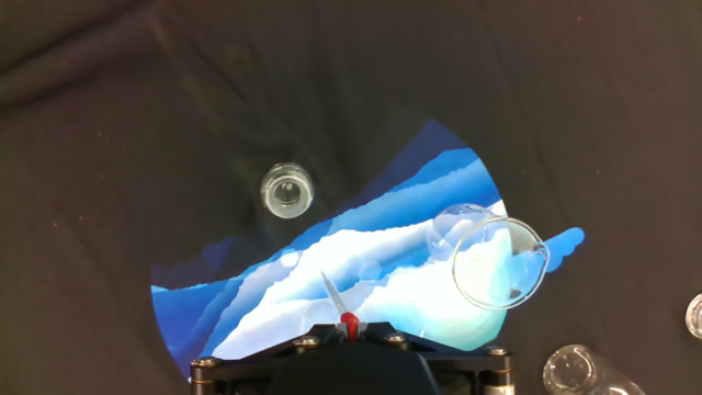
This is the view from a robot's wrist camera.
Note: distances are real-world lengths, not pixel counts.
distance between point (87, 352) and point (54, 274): 8 centimeters
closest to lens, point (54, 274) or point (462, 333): point (54, 274)
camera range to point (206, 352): 49 centimeters
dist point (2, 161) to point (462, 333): 47 centimeters
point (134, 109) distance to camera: 44 centimeters
